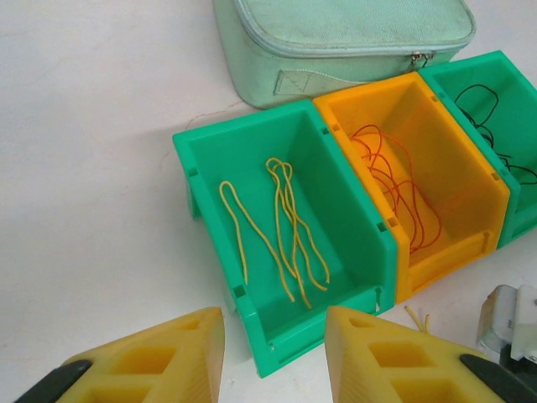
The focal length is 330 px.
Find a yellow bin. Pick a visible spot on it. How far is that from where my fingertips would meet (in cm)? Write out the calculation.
Where the fingertips would meet: pixel (274, 323), depth ≈ 9.4 cm
Yellow bin: pixel (428, 167), depth ≈ 32.8 cm
Ahead = object depth − fingertip depth = 32.8 − 9.4 = 23.4 cm
Right of the fingertips ≈ 15.7 cm
Down from the fingertips ≈ -6.8 cm
Distance = √(ahead² + right² + down²) = √(23.4² + 15.7² + (-6.8)²) = 29.0 cm
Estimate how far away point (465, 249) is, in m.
0.284
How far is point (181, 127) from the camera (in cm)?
33.7
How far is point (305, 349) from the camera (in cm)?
23.8
